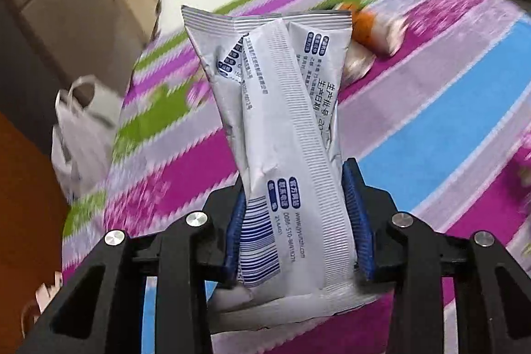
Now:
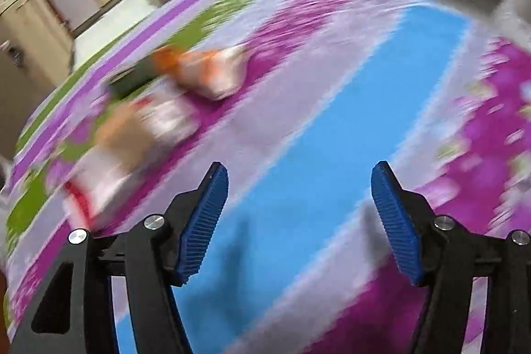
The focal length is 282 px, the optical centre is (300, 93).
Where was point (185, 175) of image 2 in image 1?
[365, 100]
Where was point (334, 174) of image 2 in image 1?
[474, 113]
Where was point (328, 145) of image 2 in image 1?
[470, 95]
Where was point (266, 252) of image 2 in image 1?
[431, 154]
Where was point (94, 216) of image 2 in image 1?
hidden
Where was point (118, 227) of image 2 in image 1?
hidden
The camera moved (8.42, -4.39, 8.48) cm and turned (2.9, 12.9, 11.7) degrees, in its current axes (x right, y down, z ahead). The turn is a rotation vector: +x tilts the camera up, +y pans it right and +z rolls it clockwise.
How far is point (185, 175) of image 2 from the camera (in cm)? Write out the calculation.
Match in image 1: (365, 100)
Lens distortion: too large to triangulate
Depth by eye ≈ 18.0 cm
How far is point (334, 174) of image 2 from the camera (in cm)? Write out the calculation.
Match in image 1: (474, 113)
Lens distortion: too large to triangulate
Depth by eye ≈ 15.7 cm
